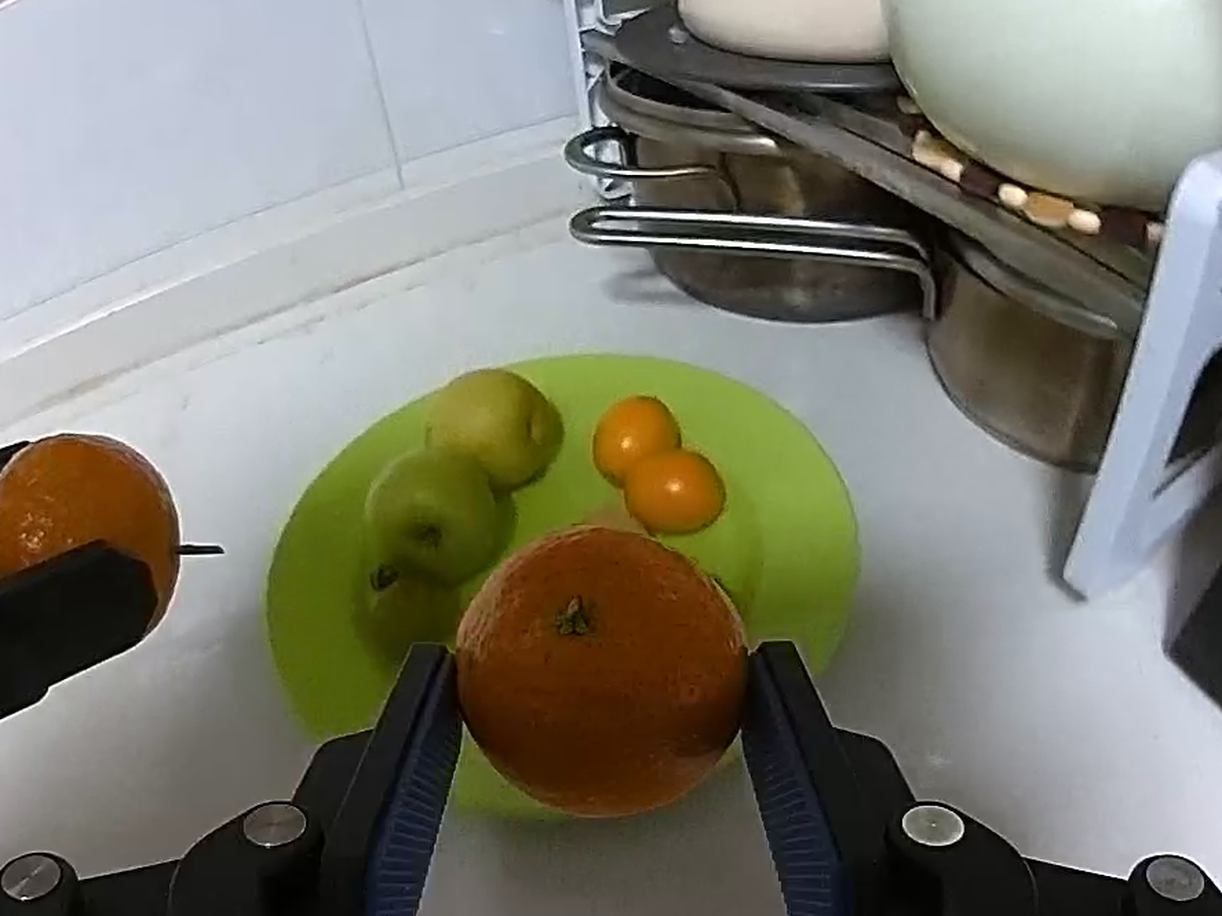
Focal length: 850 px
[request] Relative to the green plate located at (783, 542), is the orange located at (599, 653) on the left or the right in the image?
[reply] Left.
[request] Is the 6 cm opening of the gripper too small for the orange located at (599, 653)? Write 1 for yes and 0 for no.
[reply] 0
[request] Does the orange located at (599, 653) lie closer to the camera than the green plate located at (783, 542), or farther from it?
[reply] Closer.
